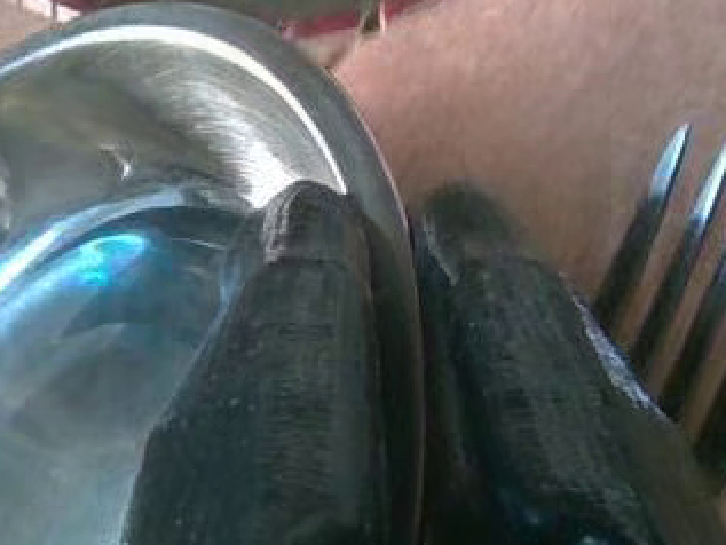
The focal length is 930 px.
pixel (614, 312) camera range:
12 cm
distance camera to pixel (314, 262):
8 cm
estimated depth of pixel (440, 342):
8 cm
